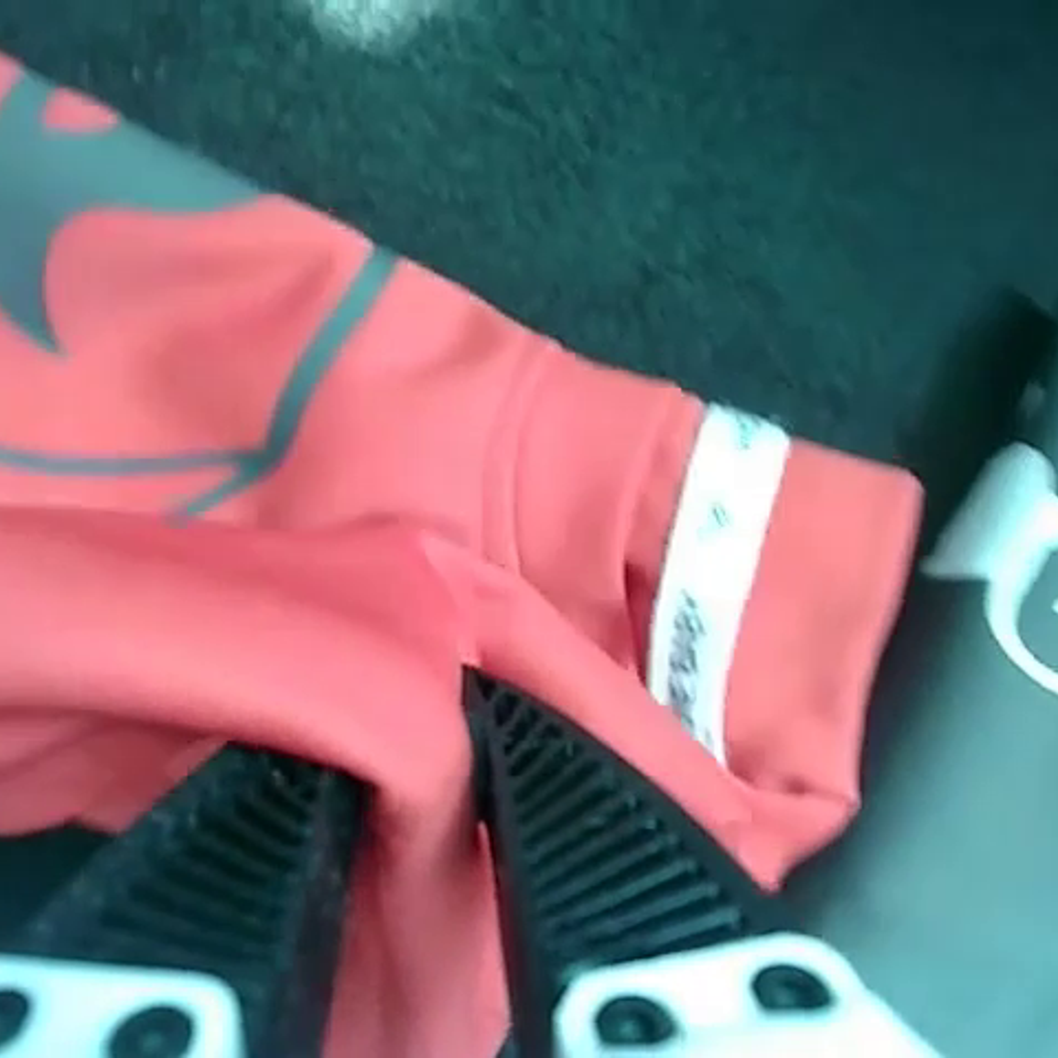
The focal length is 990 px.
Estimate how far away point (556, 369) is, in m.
0.140
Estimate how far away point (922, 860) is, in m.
0.145
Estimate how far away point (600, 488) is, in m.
0.141
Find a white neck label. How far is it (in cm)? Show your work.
Location: (715, 565)
Endpoints: (661, 573), (750, 591)
Size in the image = √((750 - 661)² + (591 - 573)²) = 91 px
True size ≈ 1.3 cm
Distance = focal length · true size / size in the image = 990 · 1.3 / 91 = 14.1 cm
